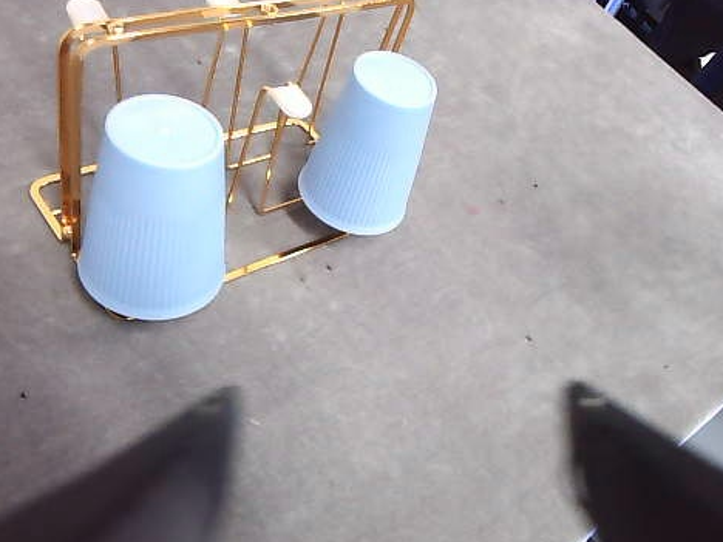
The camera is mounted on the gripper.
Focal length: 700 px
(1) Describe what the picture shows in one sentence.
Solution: Two light blue cups hang upside down on a gold wire rack on a grey surface, with the dark tips of a gripper in the foreground.
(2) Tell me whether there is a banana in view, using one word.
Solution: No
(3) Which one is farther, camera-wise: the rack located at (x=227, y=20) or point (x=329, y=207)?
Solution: point (x=329, y=207)
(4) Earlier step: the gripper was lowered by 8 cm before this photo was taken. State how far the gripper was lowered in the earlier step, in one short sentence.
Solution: The gripper was lowered by 8 cm.
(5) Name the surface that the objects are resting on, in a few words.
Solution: A flat grey tabletop
